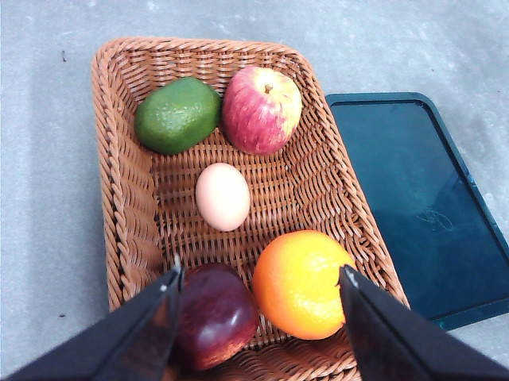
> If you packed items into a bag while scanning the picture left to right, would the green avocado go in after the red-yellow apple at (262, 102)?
No.
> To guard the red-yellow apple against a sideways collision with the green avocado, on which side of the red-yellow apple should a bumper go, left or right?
Left.
